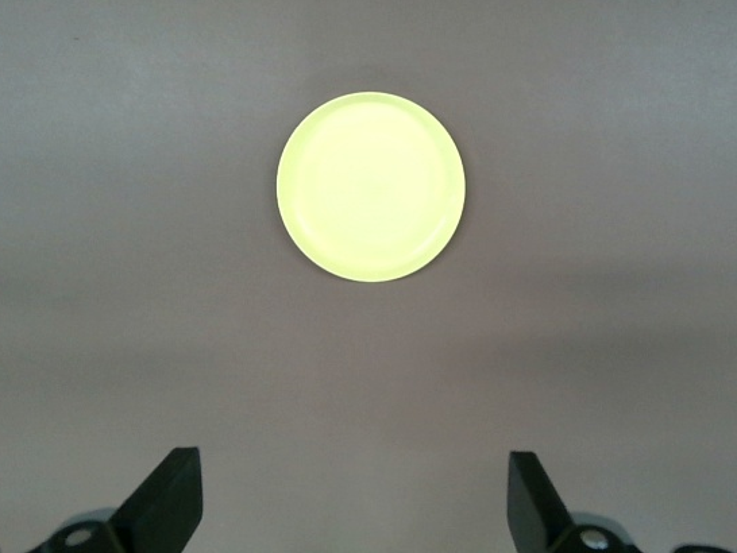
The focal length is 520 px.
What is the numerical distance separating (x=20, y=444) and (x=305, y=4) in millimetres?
576

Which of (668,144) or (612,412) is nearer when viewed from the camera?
(668,144)

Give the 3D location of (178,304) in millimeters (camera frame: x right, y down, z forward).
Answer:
(-202, 30, 569)

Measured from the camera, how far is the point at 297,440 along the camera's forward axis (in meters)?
0.598

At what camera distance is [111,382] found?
23.32 inches

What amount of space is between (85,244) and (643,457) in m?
0.661

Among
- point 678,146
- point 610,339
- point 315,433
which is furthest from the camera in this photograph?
point 315,433

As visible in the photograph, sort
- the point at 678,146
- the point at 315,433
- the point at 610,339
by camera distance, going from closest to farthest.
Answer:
the point at 678,146, the point at 610,339, the point at 315,433

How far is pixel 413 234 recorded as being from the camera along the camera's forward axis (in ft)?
1.761

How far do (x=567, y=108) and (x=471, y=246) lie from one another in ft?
0.546

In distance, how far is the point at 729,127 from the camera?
0.505 meters

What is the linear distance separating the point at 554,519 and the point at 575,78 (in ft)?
1.610

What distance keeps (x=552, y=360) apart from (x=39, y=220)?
56.5 cm

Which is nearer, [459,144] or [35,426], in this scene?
[459,144]

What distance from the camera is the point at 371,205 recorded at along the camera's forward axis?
53.1 centimetres

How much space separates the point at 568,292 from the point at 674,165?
0.547 feet

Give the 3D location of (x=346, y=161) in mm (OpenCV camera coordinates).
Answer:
(-22, -115, 522)

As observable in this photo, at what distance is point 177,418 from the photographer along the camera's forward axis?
59.9 cm

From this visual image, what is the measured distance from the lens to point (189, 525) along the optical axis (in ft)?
0.478

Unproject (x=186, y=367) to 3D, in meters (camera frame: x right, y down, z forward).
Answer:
(-0.199, 0.100, 0.585)

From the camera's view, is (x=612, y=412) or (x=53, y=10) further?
(x=612, y=412)

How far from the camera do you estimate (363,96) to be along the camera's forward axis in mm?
503

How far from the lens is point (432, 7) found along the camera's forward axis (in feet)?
1.624
